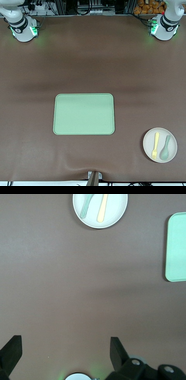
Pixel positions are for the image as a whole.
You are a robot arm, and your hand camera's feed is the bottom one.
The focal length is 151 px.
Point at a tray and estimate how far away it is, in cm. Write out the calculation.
Position in the image: (183, 246)
Edge pixels: (181, 212), (181, 281)
Span in the image = 281 − 212 = 69 px
Actual span ≈ 27.1 cm
Depth = focal length × actual span ÷ span in the image = 151 × 27.1 ÷ 69 = 59.3 cm
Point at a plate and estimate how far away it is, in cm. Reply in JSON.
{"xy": [115, 209], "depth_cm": 56.6}
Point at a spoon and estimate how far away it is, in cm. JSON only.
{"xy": [85, 208], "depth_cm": 56.0}
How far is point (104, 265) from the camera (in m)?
0.616
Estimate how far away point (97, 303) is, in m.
0.652
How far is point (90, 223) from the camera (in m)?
0.575
